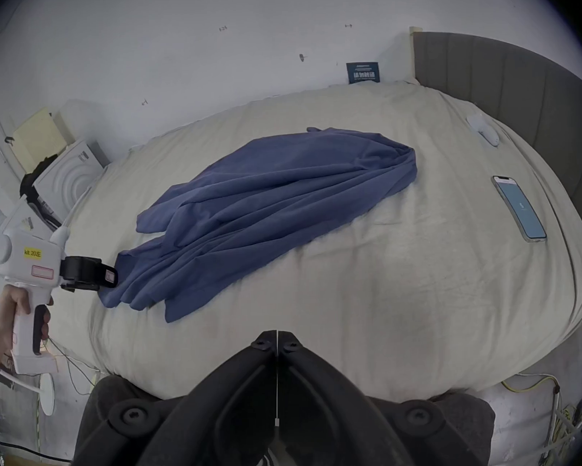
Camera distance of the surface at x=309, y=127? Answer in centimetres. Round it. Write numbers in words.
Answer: Forty-seven centimetres.
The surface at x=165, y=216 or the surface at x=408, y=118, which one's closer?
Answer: The surface at x=165, y=216.
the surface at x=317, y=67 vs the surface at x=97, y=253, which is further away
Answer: The surface at x=317, y=67.
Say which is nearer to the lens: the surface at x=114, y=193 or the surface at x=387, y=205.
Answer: The surface at x=387, y=205.
